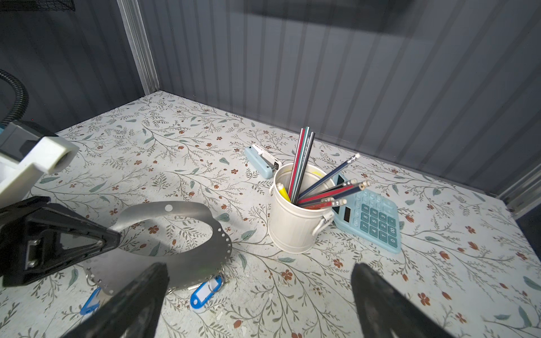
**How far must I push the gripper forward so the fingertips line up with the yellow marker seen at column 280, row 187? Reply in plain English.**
Counting only the direction the gripper points, the yellow marker seen at column 280, row 187 is ahead of the jaw tips by 18.4 cm.

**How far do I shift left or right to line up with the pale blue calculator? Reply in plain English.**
The sideways correction needed to align the end effector with the pale blue calculator is 20.8 cm right.

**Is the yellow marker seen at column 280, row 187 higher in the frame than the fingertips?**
Yes.

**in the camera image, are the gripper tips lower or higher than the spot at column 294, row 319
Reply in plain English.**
In the camera image, the gripper tips appear higher than the spot at column 294, row 319.

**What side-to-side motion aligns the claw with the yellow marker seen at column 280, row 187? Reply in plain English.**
The left/right displacement of the yellow marker seen at column 280, row 187 relative to the tool tip is 3.4 cm right.

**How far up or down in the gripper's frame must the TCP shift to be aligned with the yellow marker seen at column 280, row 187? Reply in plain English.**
The up/down move of the end effector in its own frame that lines it up with the yellow marker seen at column 280, row 187 is 7.3 cm down.

